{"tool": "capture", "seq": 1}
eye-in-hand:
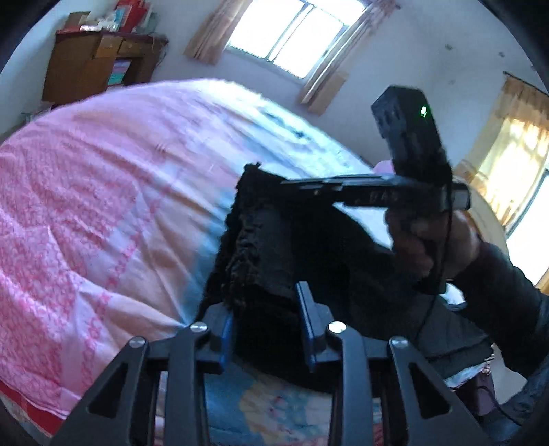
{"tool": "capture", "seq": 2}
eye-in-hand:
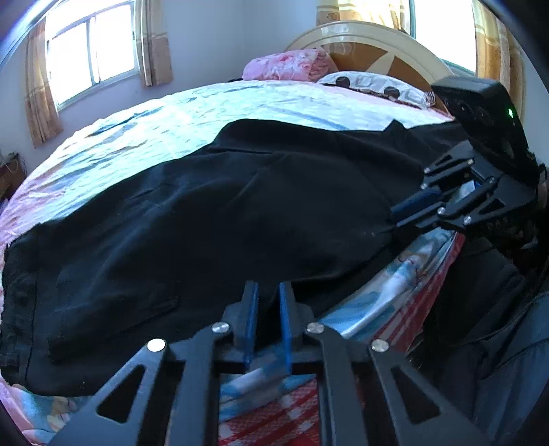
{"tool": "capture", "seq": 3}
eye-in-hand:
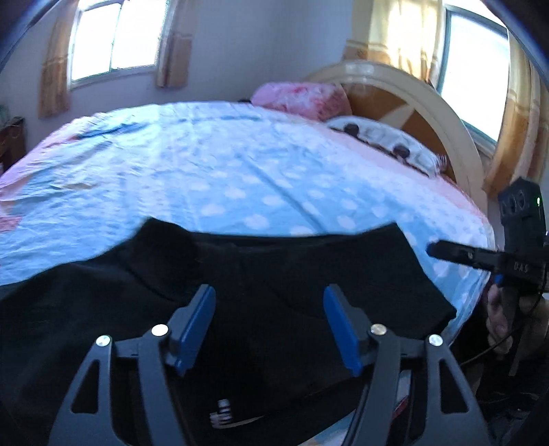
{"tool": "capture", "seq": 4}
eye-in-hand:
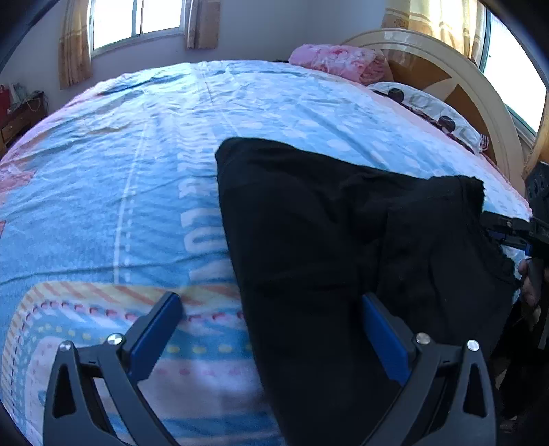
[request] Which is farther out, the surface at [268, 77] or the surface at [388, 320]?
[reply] surface at [268, 77]
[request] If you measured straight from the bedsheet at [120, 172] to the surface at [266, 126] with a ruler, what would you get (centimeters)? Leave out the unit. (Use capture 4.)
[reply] 18.9
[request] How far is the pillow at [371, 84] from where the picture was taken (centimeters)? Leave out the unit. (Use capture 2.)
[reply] 73.8
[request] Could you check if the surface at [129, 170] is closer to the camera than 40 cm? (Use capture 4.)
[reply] yes
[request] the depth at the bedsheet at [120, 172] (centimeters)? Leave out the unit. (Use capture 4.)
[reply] 16.7
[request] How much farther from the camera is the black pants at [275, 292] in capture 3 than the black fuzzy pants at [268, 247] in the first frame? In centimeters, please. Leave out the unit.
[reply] 3.7
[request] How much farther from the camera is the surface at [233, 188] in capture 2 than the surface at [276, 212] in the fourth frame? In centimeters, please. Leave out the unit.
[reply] 5.8
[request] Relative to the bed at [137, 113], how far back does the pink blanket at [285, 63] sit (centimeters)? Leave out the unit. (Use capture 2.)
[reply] 40.4
